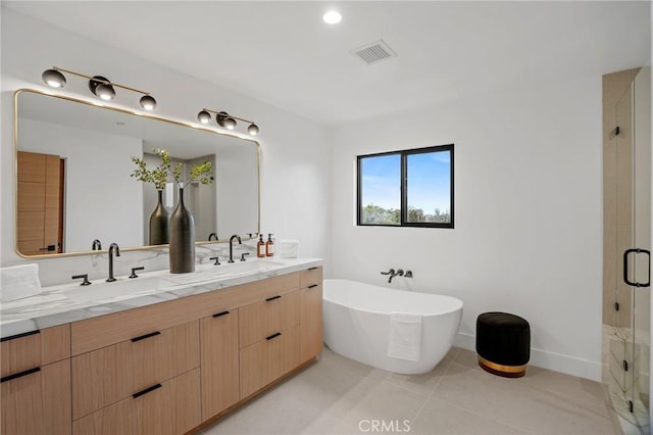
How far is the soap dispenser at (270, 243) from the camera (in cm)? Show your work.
Endpoints: (269, 233), (270, 256)
Actual size ≈ 23.6 cm
Apparent size = √((270 - 269)² + (256 - 233)²) = 23 px
Focal length ≈ 310 px
Distance from the camera = focal length · actual size / apparent size = 310 · 23.6 / 23 = 318.1 cm
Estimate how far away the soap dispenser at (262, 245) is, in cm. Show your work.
Endpoints: (261, 233), (261, 257)
Actual size ≈ 23.7 cm
Apparent size = 257 - 233 = 24 px
Distance from the camera = focal length · actual size / apparent size = 310 · 23.7 / 24 = 306.1 cm
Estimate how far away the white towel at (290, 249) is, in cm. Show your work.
Endpoints: (278, 249), (298, 249)
Actual size ≈ 19.5 cm
Apparent size = 298 - 278 = 20 px
Distance from the camera = focal length · actual size / apparent size = 310 · 19.5 / 20 = 302.2 cm
